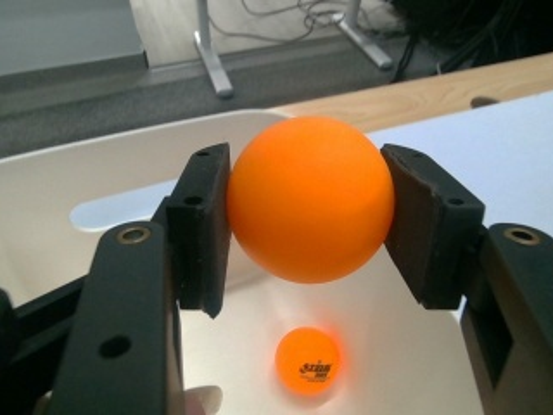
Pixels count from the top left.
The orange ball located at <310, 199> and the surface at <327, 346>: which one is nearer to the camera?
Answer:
the orange ball located at <310, 199>
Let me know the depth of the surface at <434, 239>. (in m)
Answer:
0.082 m
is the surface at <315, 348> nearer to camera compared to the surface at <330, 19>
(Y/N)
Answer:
Y
